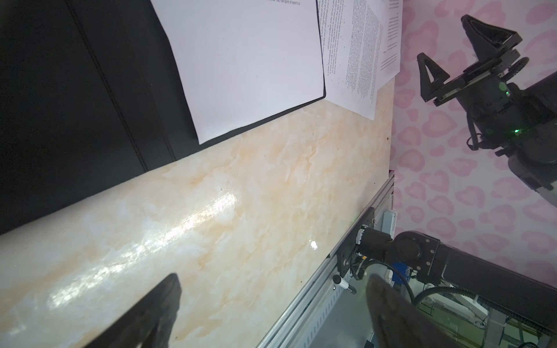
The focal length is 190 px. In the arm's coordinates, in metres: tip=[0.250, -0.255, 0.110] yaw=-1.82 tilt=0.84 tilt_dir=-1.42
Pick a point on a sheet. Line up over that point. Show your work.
Sheet: at (246, 46)
Where the gripper would land: (182, 223)
Gap right in the picture ≈ 0.067 m
Gap up in the picture ≈ 0.144 m
Picture right, in the arm's axes = (cos(yaw), sin(yaw)) = (cos(-1.82), sin(-1.82)) = (-0.247, -0.969)
Picture up, in the arm's axes = (-sin(yaw), cos(yaw)) = (0.969, -0.247)
Move = gap right × picture right + gap up × picture up = 0.067 × (-0.247, -0.969) + 0.144 × (0.969, -0.247) = (0.123, -0.100) m
Goal = tip + move = (0.250, -0.255) + (0.123, -0.100) = (0.373, -0.355) m
Length of the move = √(0.123² + (-0.100)²) = 0.159 m
Already lined up (within 0.02 m)? 0.159 ≥ 0.02, so no
